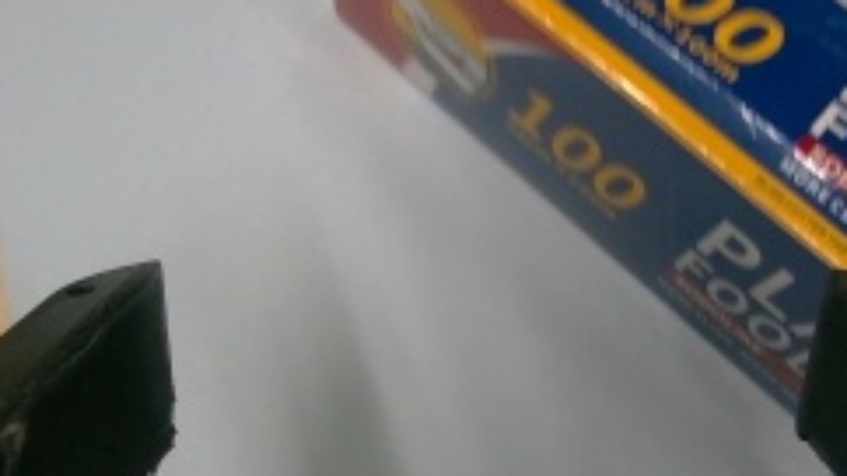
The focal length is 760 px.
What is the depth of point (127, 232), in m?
0.185
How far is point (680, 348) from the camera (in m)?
0.185
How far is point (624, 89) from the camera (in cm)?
14.7
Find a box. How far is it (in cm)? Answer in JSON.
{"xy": [757, 152], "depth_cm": 14.2}
